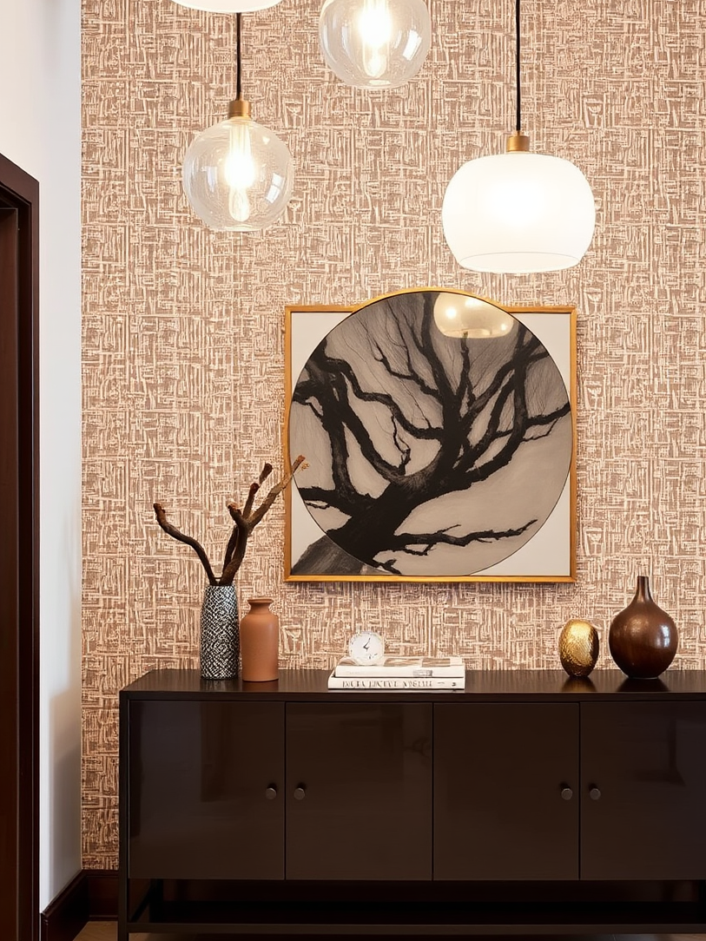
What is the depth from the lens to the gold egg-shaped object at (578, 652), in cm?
305.9
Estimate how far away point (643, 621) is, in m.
3.002
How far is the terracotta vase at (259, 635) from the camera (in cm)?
304.3
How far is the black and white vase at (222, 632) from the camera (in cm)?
307.2
